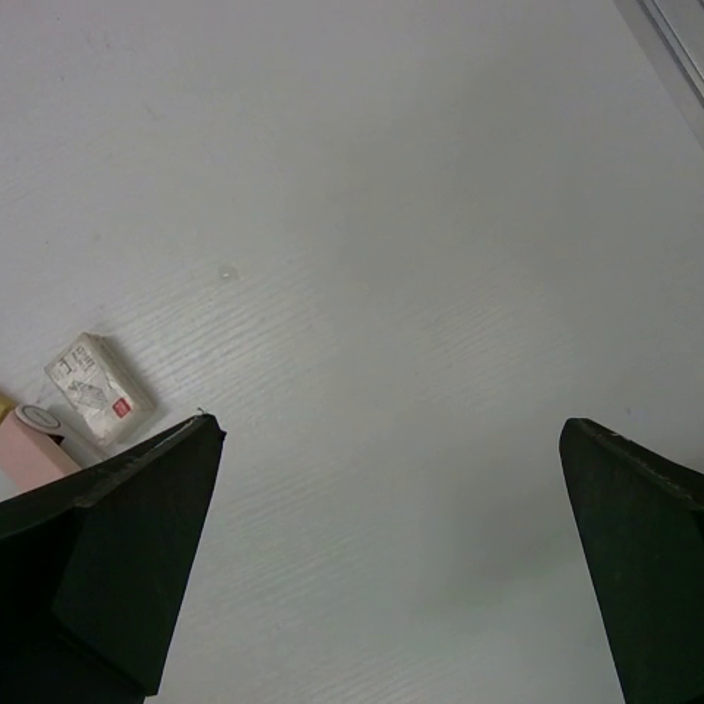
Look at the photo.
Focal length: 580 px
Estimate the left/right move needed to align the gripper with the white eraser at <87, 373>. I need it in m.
About 0.158 m to the left, I think.

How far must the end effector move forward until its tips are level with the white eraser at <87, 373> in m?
0.105 m from the fingertips.

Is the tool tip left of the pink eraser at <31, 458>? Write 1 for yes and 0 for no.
0

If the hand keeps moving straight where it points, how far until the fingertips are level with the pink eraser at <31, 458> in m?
Approx. 0.060 m.

